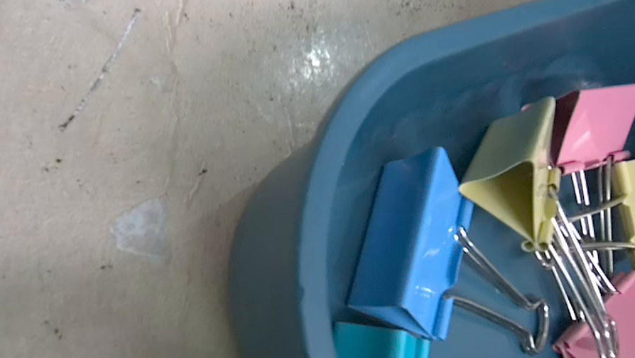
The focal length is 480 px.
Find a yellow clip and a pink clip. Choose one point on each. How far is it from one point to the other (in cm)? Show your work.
Yellow clip: at (510, 183), depth ≈ 16.3 cm
Pink clip: at (595, 114), depth ≈ 18.9 cm
Gap in the image plane ≈ 5.5 cm
Depth gap = 18.9 − 16.3 = 2.6 cm
Distance = √(gap in the image plane² + depth gap²) = √(5.5² + 2.6²) = 6.1 cm
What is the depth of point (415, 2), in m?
0.18
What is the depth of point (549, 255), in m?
0.19
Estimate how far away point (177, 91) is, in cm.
13.7
